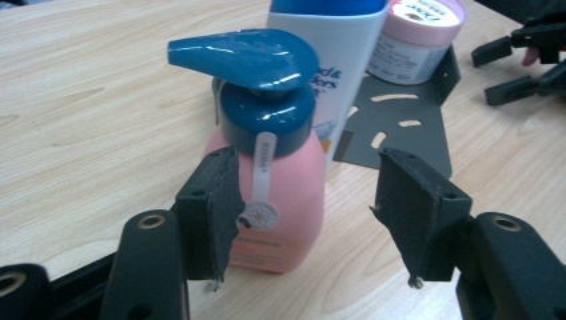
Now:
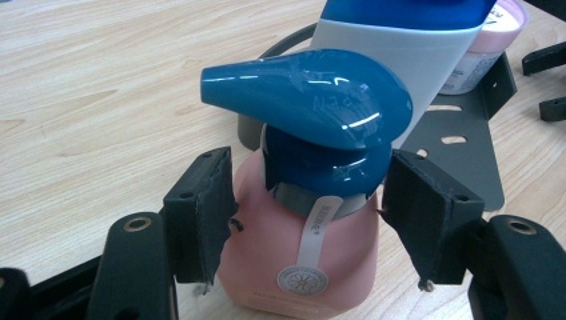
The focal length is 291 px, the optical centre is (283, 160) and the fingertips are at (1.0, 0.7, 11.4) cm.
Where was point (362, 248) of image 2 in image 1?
[306, 186]
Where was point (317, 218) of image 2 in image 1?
[261, 155]
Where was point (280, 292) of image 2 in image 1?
[246, 233]
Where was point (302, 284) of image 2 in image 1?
[258, 218]
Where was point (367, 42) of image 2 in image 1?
[301, 27]
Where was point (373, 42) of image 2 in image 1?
[305, 27]
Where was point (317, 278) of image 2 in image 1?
[269, 211]
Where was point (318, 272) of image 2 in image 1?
[269, 206]
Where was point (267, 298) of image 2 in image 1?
[236, 242]
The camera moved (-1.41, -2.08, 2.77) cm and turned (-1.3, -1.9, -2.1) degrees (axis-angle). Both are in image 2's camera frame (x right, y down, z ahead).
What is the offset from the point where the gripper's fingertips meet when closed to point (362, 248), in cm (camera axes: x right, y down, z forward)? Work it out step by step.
Match in image 1: (306, 186)
Lens distortion: small
Corrected for the turn = (306, 186) rotated by (1.3, 1.9, 2.1) degrees = (315, 180)
Disparity in y = 180 - 248 = -68 px
Pixels from centre = 180 - 160 = 20 px
Depth = (focal length * move down - pixels from centre * move ahead) / disparity = (291 * (-2.08) - 20 * 2.77) / (-68) = (-605.28 - 55.4) / (-68) = -660.68 / (-68) = 9.7 cm
Right of the camera = (x - centre x) * depth / focal length = (362 - 283) * 9.7 / 291 = 2.6 cm
Down from the camera = (y - centre y) * depth / focal length = (248 - 160) * 9.7 / 291 = 2.9 cm
Offset = (right, down, depth) - fingertips = (2.6, 2.9, 9.7) - (1.0, 0.7, 11.4) = (1.6, 2.2, -1.7) cm
Would closing now pinch that exact spot? maybe
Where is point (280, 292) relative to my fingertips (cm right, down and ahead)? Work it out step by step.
Match in image 1: (246, 233)
Lens distortion: small
Corrected for the turn = (246, 233) rotated by (1.3, 1.9, 2.1) degrees = (253, 225)
Disparity in y = 225 - 292 = -67 px
Pixels from centre = 225 - 160 = 65 px
Depth = (focal length * move down - pixels from centre * move ahead) / disparity = (291 * (-2.08) - 65 * 2.77) / (-67) = (-605.28 - 180.05) / (-67) = -785.33 / (-67) = 11.7 cm
Right of the camera = (x - centre x) * depth / focal length = (280 - 283) * 11.7 / 291 = -0.1 cm
Down from the camera = (y - centre y) * depth / focal length = (292 - 160) * 11.7 / 291 = 5.3 cm
Offset = (right, down, depth) - fingertips = (-0.1, 5.3, 11.7) - (1.0, 0.7, 11.4) = (-1.1, 4.6, 0.3) cm
Would closing now pinch that exact spot? no
